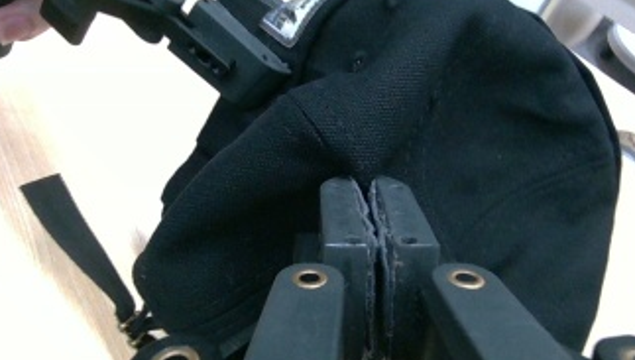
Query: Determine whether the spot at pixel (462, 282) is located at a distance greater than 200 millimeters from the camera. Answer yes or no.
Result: no
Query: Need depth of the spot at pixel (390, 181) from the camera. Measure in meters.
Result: 0.111 meters
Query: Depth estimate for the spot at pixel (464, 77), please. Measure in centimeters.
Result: 14.0 centimeters
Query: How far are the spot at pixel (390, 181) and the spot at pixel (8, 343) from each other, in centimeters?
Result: 19.5 centimeters
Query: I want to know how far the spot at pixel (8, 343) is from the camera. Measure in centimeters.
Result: 19.5 centimeters
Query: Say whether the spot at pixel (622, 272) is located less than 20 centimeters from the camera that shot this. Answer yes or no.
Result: no
